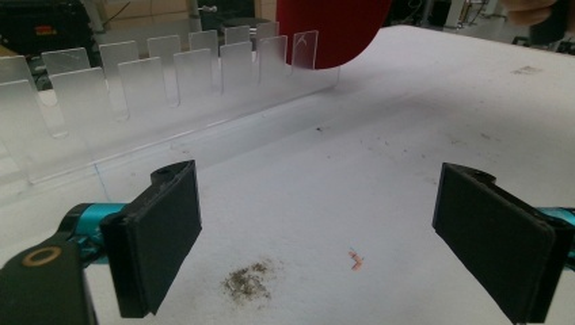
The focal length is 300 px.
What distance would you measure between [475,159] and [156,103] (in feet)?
0.843

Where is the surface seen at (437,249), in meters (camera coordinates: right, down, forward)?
(0.082, 0.048, 0.161)

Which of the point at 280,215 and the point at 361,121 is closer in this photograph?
the point at 280,215

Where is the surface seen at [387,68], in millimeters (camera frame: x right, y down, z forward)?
(139, -132, 410)

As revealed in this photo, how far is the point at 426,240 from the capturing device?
0.167m

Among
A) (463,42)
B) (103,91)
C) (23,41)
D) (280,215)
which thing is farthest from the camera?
(23,41)

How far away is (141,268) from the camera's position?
63 mm

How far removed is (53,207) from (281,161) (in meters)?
0.152

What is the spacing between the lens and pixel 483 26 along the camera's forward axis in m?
2.163

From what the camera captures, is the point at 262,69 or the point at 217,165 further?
the point at 262,69

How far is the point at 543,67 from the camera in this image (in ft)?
1.389

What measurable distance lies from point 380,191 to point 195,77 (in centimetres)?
17.1

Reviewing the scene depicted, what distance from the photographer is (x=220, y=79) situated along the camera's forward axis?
256 mm

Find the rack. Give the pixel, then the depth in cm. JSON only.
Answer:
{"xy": [170, 75], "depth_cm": 23.1}

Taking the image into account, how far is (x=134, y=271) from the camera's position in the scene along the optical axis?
6.2 cm

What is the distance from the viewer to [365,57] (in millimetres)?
452

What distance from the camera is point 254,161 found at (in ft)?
0.744

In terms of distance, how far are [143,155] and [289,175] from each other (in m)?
0.119
